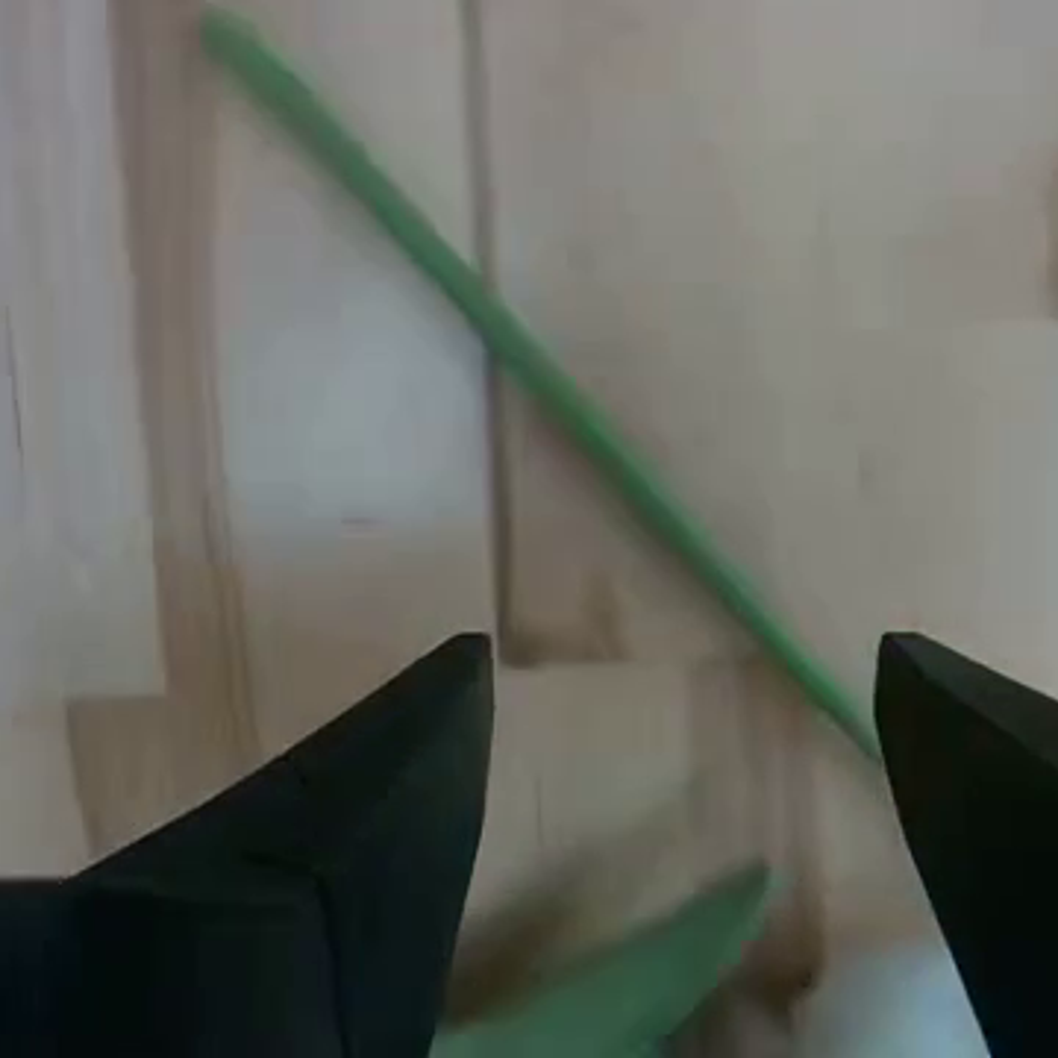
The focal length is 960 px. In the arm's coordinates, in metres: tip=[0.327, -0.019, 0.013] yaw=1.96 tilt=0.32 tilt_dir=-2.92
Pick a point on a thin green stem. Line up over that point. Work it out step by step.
Thin green stem: pixel (536, 368)
Where the gripper would land: (685, 646)
Error right in the image: about -0.020 m
Error up in the image: about 0.038 m
Image right, in the arm's axes = (cos(yaw), sin(yaw)) = (cos(1.96), sin(1.96)) = (-0.379, 0.925)
Image up, in the arm's axes = (-sin(yaw), cos(yaw)) = (-0.925, -0.379)
Move = error right * image right + error up * image up = -0.020 * (-0.379, 0.925) + 0.038 * (-0.925, -0.379) = (-0.028, -0.033) m
New position = tip + move = (0.327, -0.019) + (-0.028, -0.033) = (0.299, -0.052) m
Distance to move = sqrt((-0.028)^2 + (-0.033)^2) = 0.043 m
Lined up to begin with (within 0.02 m)? 0.043 >= 0.02, so no
